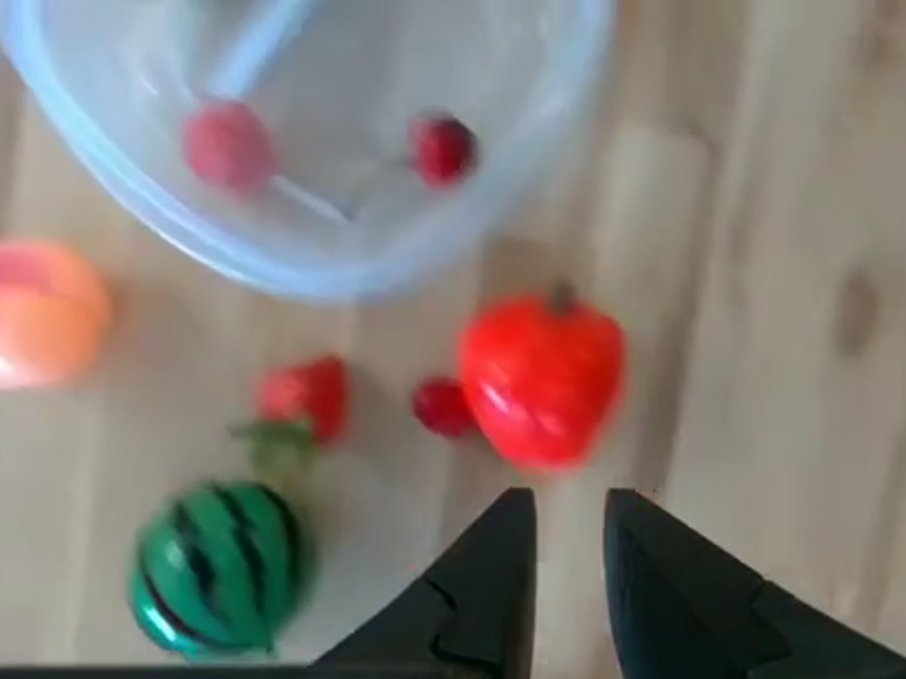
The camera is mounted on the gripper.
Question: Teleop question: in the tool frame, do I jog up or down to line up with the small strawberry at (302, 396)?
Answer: Down

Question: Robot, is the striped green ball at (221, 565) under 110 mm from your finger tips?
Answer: No

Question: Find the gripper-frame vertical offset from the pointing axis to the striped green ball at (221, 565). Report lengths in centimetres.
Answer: 6.9 cm down

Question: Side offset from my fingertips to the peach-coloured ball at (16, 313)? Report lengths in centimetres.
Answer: 17.3 cm left

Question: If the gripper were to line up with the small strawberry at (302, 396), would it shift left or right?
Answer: Left

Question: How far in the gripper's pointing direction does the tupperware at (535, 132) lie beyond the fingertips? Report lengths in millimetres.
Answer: 192 mm

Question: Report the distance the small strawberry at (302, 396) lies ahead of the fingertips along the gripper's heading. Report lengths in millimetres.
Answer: 136 mm

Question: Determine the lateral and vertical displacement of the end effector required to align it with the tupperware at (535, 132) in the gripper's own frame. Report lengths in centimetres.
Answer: 0.4 cm left / 5.9 cm up

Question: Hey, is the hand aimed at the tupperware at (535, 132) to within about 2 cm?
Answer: No

